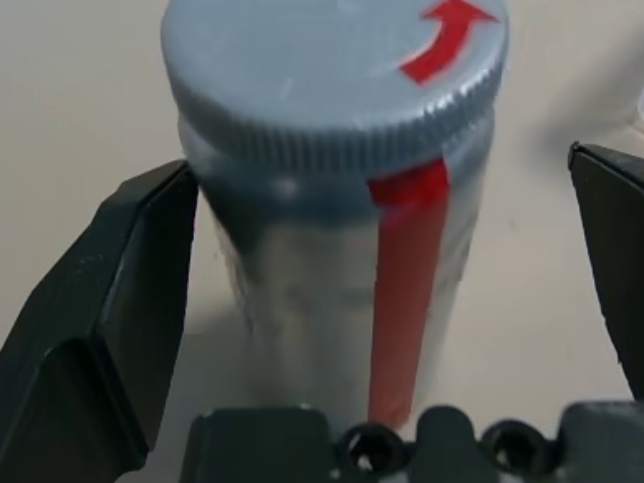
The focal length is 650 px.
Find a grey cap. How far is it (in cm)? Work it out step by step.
Pixel: (330, 45)
Opposite edges: (162, 41), (505, 52)
Span in pixels = √((505 - 162)² + (52 - 41)²) = 343 px
True span ≈ 5.1 cm
Distance from the camera = focal length × true span / span in pixels = 650 × 5.1 / 343 = 9.7 cm
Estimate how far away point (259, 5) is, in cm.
10.1
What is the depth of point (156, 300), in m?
0.10
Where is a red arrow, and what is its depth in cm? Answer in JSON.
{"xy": [456, 15], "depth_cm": 9.8}
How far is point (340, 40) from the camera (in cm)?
9.6
